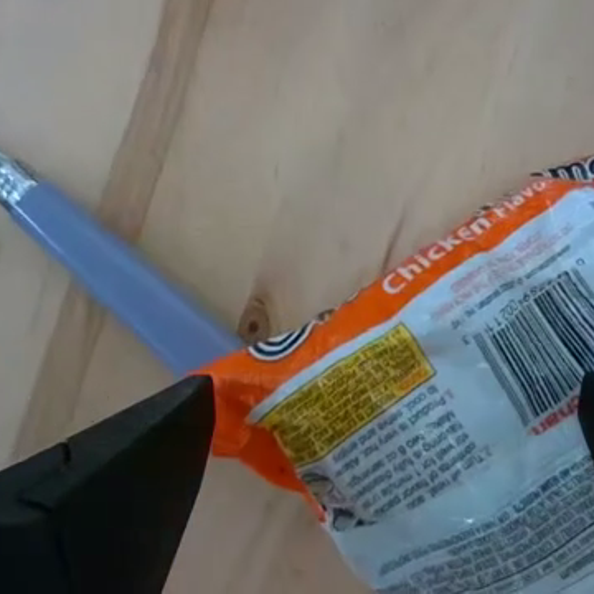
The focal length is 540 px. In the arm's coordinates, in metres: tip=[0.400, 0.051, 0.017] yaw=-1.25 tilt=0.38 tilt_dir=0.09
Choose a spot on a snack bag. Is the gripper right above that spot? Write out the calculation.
Snack bag: at (398, 410)
Spot straight below the gripper: (399, 395)
Error right in the picture: about -0.003 m
Error up in the picture: about -0.001 m
Picture right, in the arm's axes = (cos(yaw), sin(yaw)) = (cos(-1.25), sin(-1.25)) = (0.315, -0.949)
Picture up, in the arm's axes = (-sin(yaw), cos(yaw)) = (0.949, 0.315)
Move = error right * picture right + error up * picture up = -0.003 * (0.315, -0.949) + (-0.001) * (0.949, 0.315) = (-0.002, 0.003) m
Target = tip + move = (0.400, 0.051) + (-0.002, 0.003) = (0.398, 0.054) m
Distance to move = sqrt((-0.002)^2 + 0.003^2) = 0.004 m
Lined up (within 0.02 m)? 0.004 < 0.02, so yes
